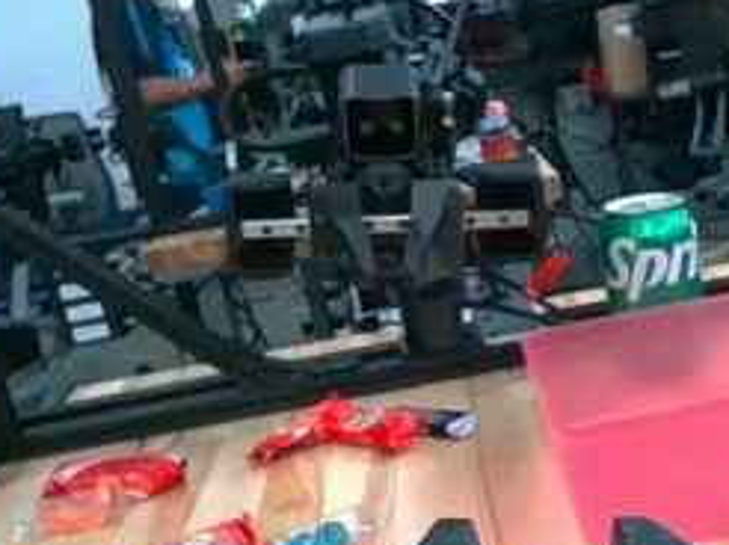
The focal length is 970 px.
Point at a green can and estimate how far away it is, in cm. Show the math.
Pixel: (647, 229)
Endpoints: (642, 197), (657, 303)
Apparent size = sqrt((657 - 642)**2 + (303 - 197)**2) = 107 px
Actual size ~ 6.9 cm
Depth = focal length * actual size / apparent size = 970 * 6.9 / 107 = 62.6 cm
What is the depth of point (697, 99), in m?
3.715
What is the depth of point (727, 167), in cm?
384.4
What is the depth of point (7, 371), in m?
0.755
